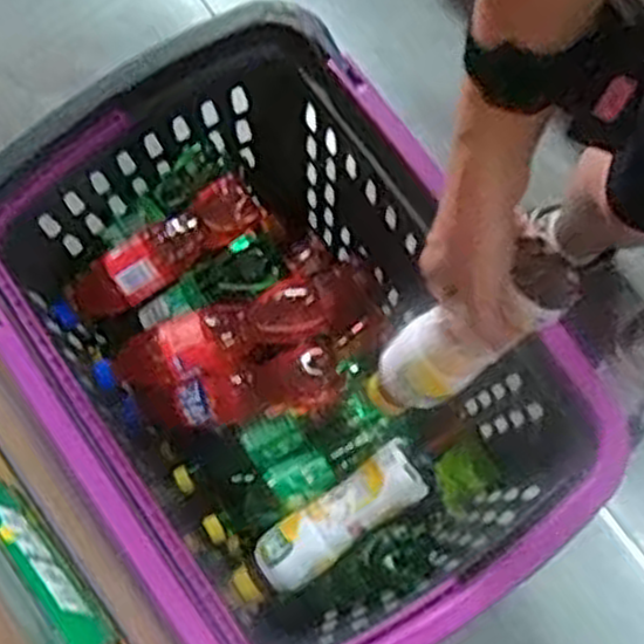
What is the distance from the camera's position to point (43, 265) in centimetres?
128.3

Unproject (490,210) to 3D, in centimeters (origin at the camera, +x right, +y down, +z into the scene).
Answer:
(10.4, -6.9, 58.5)

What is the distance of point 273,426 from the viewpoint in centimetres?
100.0

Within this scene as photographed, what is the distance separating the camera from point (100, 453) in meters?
0.872

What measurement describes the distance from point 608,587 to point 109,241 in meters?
0.810

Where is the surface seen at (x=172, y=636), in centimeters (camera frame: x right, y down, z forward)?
(-13.0, 27.3, 80.8)

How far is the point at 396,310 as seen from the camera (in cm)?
115.5

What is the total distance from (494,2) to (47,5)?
3.962 feet

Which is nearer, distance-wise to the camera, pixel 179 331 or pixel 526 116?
pixel 526 116

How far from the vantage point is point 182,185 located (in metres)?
1.066

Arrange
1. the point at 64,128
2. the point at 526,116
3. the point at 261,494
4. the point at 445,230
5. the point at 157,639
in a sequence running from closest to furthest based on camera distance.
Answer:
1. the point at 526,116
2. the point at 445,230
3. the point at 157,639
4. the point at 64,128
5. the point at 261,494

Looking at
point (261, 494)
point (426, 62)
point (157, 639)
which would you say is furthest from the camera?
point (426, 62)

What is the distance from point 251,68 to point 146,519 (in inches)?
18.53

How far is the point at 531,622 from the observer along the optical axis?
1.267m

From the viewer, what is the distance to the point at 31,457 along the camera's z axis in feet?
2.707

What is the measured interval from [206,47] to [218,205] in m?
0.160

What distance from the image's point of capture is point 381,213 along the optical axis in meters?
1.008

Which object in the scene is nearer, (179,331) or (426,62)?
(179,331)

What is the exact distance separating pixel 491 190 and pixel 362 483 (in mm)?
451

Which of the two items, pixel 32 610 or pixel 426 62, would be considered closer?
pixel 32 610

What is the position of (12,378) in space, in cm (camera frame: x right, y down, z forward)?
(-28.4, 5.2, 85.2)

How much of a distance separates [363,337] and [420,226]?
23.8cm

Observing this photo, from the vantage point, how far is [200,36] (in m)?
0.936
